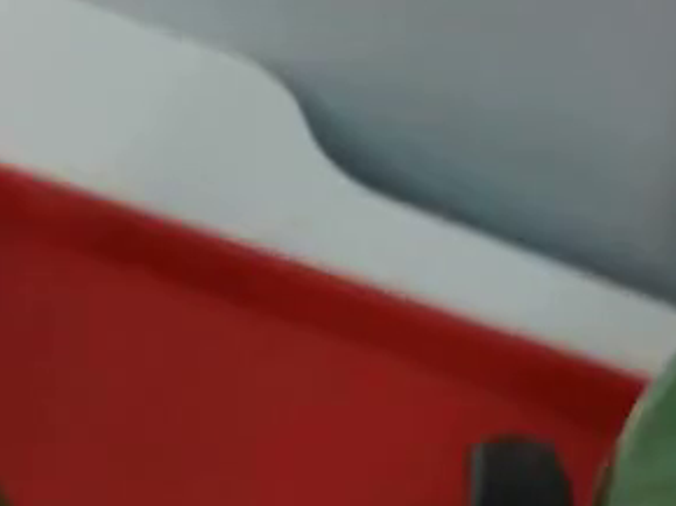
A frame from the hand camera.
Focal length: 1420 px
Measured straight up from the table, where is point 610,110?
About 0.036m

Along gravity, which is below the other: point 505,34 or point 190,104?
Point 190,104

